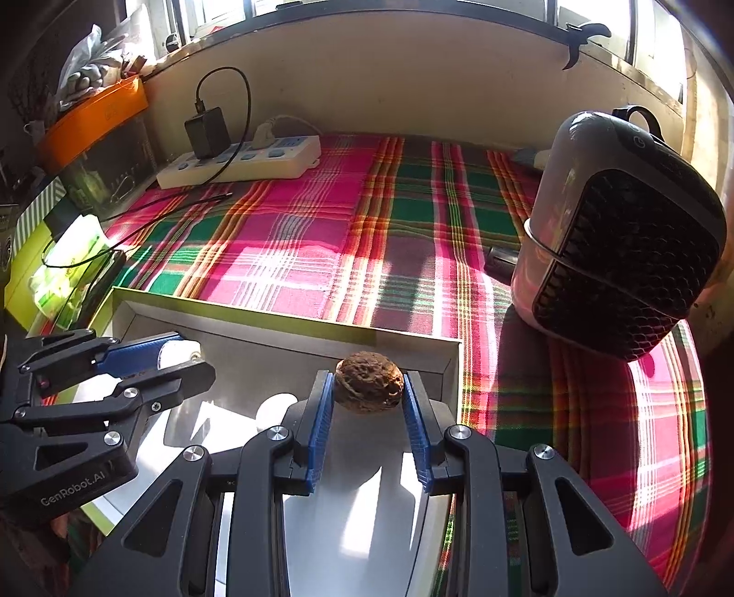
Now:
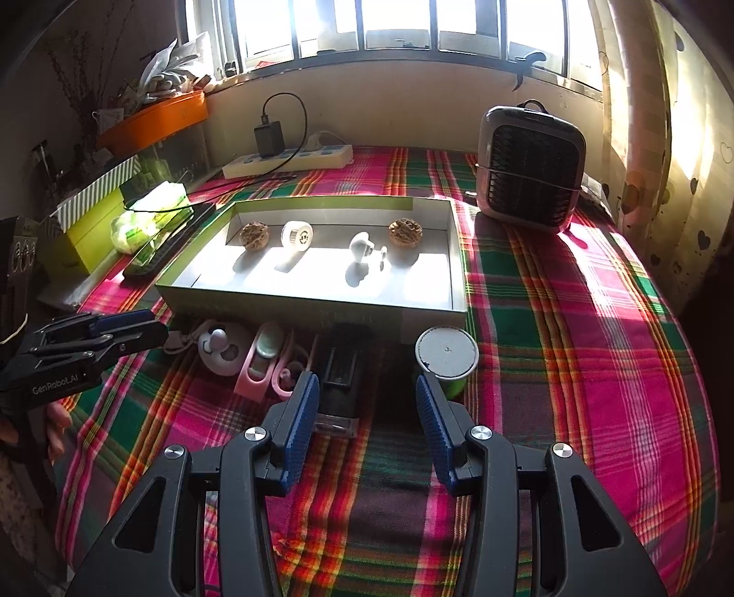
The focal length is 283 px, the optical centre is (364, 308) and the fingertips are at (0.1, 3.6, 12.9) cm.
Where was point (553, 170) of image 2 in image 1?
[664, 278]
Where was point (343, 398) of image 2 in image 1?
out of view
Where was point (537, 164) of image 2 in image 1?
[640, 263]
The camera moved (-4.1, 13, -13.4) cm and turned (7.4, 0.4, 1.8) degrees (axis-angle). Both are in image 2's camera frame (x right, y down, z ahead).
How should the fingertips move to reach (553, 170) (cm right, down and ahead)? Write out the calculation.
Same point in image 1: (664, 278)
Lens distortion: too large to triangulate
Depth ≈ 20.9 cm
Right of the camera ≈ 18.8 cm
Down from the camera ≈ -13.7 cm
From the fingertips = (right, down, depth) − fingertips = (18.8, -13.7, 20.9) − (0.1, 3.6, 12.9) = (18.7, -17.3, 8.0) cm
Between the fingers? no
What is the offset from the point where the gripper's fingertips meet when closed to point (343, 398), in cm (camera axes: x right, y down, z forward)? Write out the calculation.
Same point in image 1: out of view, so can't triangulate
Depth ≈ 13.9 cm
Right of the camera ≈ -1.1 cm
Down from the camera ≈ 4.6 cm
From the fingertips = (right, down, depth) − fingertips = (-1.1, 4.6, 13.9) − (0.1, 3.6, 12.9) = (-1.2, 1.0, 1.0) cm
Between the fingers? maybe
